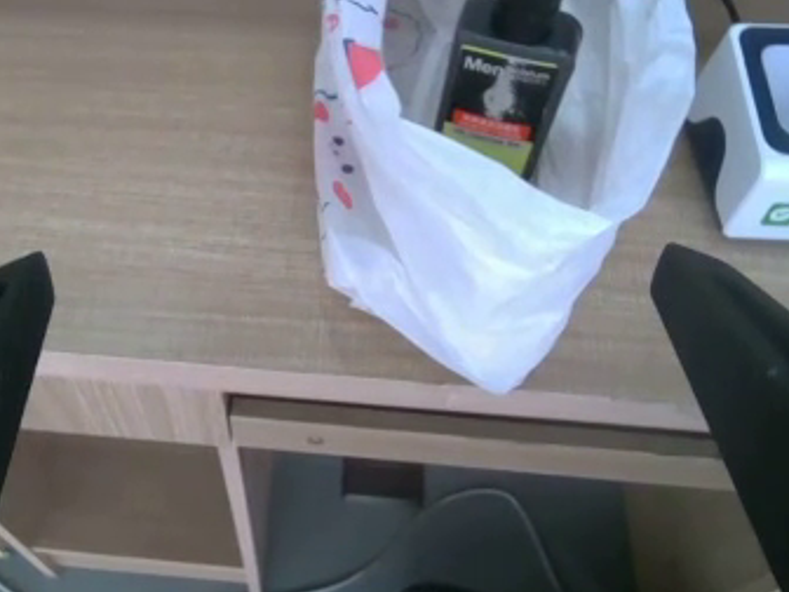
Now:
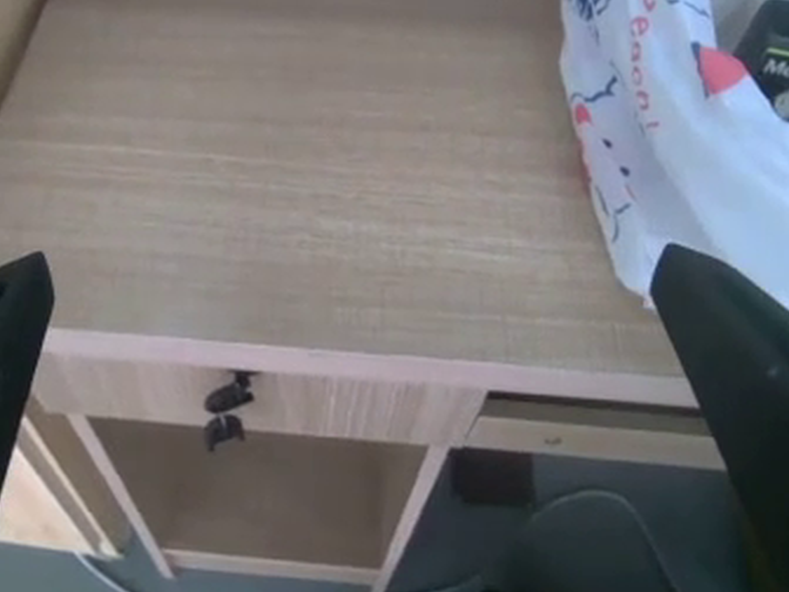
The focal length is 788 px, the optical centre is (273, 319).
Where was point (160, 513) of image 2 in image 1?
[32, 512]
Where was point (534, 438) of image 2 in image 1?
[296, 437]
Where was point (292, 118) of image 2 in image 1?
[46, 118]
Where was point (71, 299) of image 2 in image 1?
out of view
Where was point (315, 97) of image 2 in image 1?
[75, 96]
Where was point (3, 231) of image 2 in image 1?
out of view
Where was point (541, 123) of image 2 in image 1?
[295, 121]
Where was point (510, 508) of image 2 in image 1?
[398, 507]
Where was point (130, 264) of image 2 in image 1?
out of view
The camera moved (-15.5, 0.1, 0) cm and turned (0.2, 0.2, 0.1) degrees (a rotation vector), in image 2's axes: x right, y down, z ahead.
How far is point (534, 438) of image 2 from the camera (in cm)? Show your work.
Same point in image 1: (296, 437)
Lens distortion: small
Without the rotation = (296, 437) rotated by (-0.2, -0.2, -0.1) degrees = (293, 440)
Parallax in x = 293 - 534 = -241 px
Pixels from centre = 293 - 273 = 20 px
Depth = (focal length × move right - pixels from centre × move ahead) / parallax = (788 × (-15.5) - 20 × 0) / (-241) = (-12214 - 0) / (-241) = -12214 / (-241) = 50.7 cm
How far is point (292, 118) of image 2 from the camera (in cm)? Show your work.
Same point in image 1: (46, 118)
Lens distortion: small
Without the rotation = (46, 118) rotated by (-0.2, -0.2, -0.1) degrees = (43, 121)
Parallax in x = 43 - 292 = -249 px
Pixels from centre = 43 - 273 = -230 px
Depth = (focal length × move right - pixels from centre × move ahead) / parallax = (788 × (-15.5) - (-230) × 0) / (-249) = (-12214 - 0) / (-249) = -12214 / (-249) = 49.1 cm
